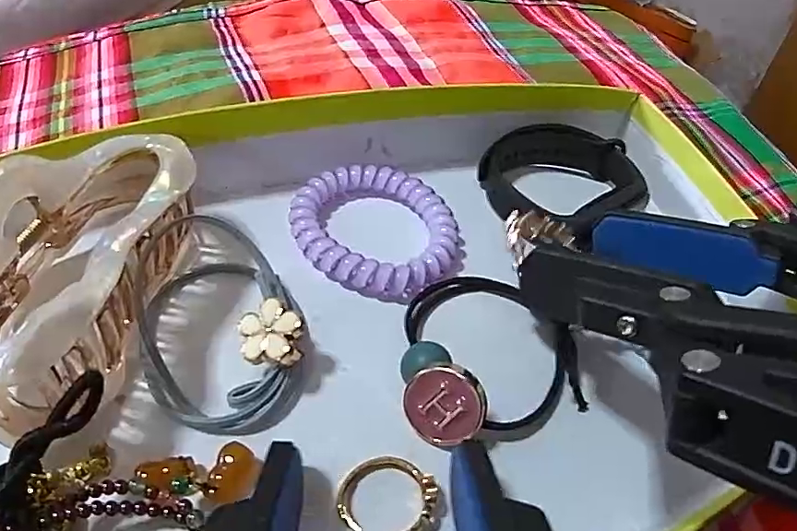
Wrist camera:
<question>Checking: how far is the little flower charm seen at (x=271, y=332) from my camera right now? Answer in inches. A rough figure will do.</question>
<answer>Depth: 5 in.</answer>
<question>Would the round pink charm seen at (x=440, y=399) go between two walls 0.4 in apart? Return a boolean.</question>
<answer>false</answer>
